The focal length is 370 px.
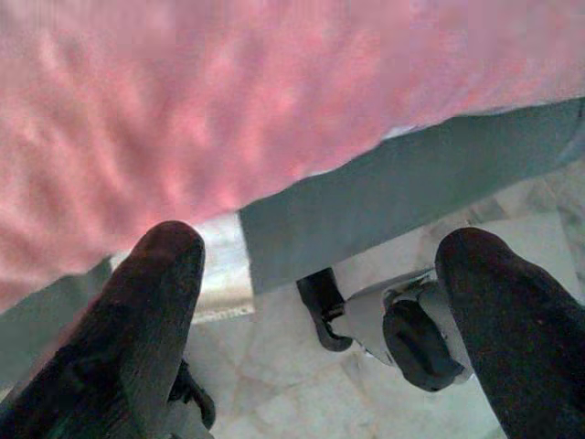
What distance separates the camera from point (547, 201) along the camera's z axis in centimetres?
90.6

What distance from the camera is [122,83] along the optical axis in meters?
0.121

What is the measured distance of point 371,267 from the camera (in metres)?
0.745

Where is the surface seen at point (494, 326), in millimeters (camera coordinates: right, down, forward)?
(41, 22, 77)

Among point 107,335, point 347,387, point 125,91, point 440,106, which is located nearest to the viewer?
point 107,335

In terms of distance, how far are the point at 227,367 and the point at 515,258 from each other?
2.133 feet

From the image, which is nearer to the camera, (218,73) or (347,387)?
(218,73)

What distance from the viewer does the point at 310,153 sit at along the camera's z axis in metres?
0.172

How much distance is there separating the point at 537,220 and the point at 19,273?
3.362ft

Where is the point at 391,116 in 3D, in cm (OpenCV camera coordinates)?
(4.7, -5.1, 18.3)

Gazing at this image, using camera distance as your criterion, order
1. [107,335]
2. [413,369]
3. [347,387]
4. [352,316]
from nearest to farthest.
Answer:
[107,335], [413,369], [352,316], [347,387]

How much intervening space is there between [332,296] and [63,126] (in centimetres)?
61.2

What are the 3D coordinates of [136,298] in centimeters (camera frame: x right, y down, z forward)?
(-2.9, 1.4, 6.7)

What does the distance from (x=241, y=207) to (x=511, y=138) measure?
0.668ft

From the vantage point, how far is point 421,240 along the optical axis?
2.568ft

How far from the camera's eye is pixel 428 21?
15.1 cm

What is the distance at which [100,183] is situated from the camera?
130 mm

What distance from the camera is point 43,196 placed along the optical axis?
12.3cm

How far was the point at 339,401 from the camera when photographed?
735 mm

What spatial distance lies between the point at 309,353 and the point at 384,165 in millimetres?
568

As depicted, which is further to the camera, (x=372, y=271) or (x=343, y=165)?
(x=372, y=271)

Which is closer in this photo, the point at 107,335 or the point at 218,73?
the point at 107,335

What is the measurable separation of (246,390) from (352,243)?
543 millimetres
